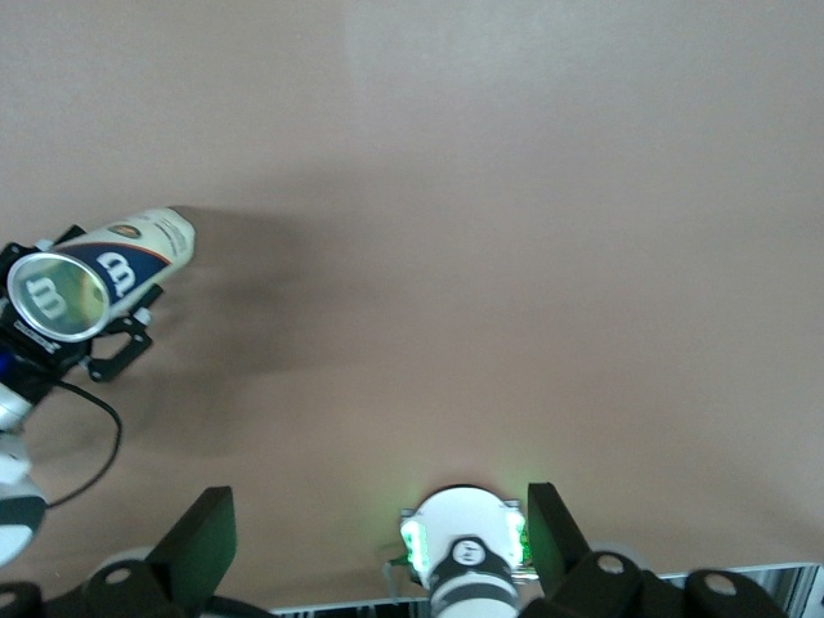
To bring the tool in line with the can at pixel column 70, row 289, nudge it left.
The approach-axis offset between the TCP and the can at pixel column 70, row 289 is 28cm.
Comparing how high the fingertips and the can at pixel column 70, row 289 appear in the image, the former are lower.
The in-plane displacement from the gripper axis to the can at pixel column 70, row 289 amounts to 29cm to the left and 5cm up.
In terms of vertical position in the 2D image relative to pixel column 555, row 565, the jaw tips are further up.
